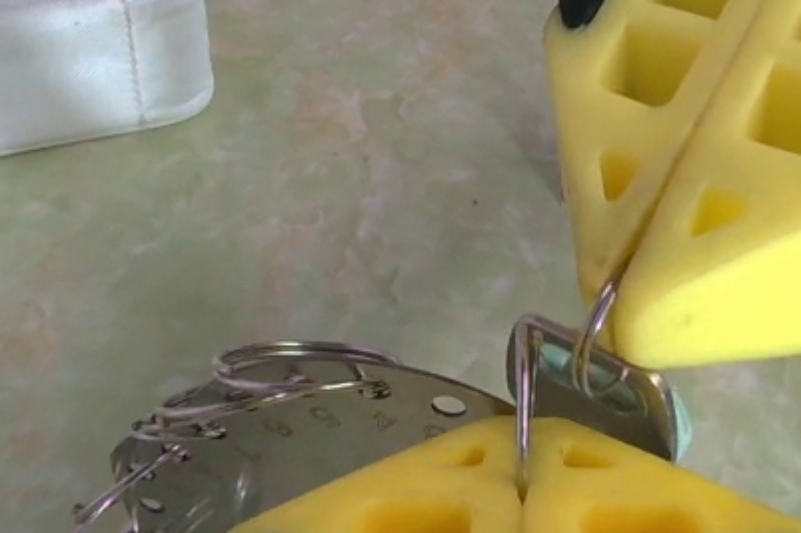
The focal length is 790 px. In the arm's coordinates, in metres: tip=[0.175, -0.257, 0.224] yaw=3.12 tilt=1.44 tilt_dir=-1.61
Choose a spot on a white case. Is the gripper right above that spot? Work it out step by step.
White case: pixel (40, 14)
Going straight down, the gripper lands at: (522, 410)
Gap right in the image ≈ -0.228 m
Gap up in the image ≈ 0.291 m
Image right, in the arm's axes = (cos(yaw), sin(yaw)) = (cos(3.12), sin(3.12)) = (-1.000, 0.022)
Image up, in the arm's axes = (-sin(yaw), cos(yaw)) = (-0.022, -1.000)
Move = gap right × image right + gap up × image up = -0.228 × (-1.000, 0.022) + 0.291 × (-0.022, -1.000) = (0.222, -0.296) m
Goal = tip + move = (0.175, -0.257) + (0.222, -0.296) = (0.397, -0.553) m
Length of the move = √(0.222² + (-0.296)²) = 0.370 m
Lined up (within 0.02 m)? 0.370 ≥ 0.02, so no
